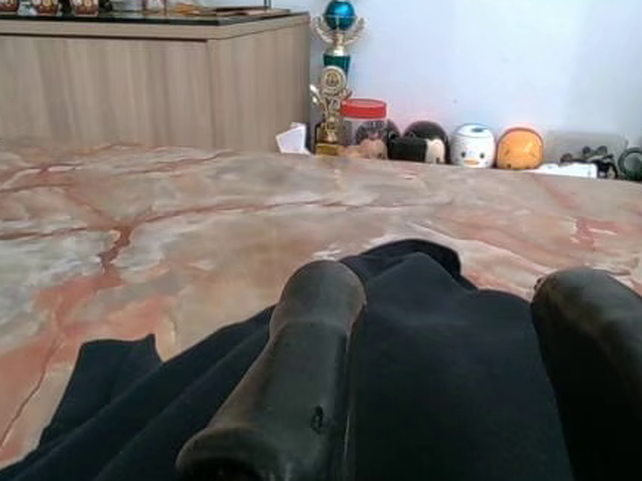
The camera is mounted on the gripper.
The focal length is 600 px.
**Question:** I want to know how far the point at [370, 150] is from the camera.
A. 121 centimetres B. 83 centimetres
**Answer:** A.

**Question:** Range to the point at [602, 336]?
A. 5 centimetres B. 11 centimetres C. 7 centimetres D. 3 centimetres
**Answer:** C.

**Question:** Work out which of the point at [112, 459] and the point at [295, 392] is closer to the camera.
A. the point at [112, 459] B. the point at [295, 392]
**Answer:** B.

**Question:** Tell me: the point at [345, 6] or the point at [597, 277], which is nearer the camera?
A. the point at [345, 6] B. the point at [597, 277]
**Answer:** B.

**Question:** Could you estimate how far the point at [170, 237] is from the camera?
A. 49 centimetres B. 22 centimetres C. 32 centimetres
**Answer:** A.

